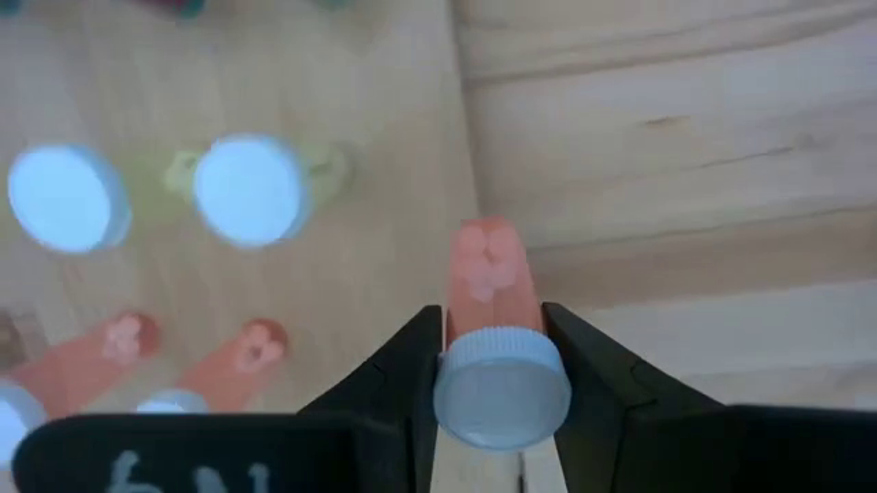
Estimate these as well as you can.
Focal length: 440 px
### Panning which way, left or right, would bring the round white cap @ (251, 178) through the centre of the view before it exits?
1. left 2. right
1

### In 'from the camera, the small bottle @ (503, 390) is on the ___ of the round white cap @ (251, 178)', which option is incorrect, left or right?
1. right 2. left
2

